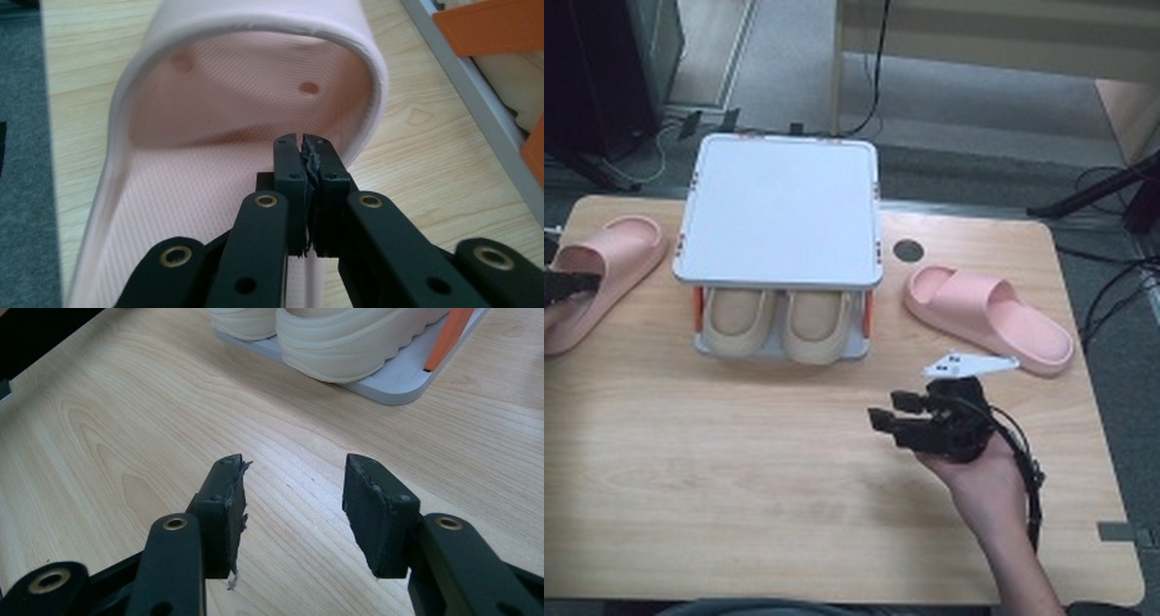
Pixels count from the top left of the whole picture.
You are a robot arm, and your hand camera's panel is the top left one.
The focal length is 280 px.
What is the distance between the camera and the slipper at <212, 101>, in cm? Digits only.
14
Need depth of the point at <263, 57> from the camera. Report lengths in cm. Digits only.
15
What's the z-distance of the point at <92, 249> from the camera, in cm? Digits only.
12
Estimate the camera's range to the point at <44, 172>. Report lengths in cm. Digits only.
74
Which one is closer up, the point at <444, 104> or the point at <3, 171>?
point at <444, 104>
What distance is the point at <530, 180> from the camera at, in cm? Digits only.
16
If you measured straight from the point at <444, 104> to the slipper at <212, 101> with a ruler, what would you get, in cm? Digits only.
15
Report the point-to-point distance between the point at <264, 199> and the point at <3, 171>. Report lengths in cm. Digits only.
96
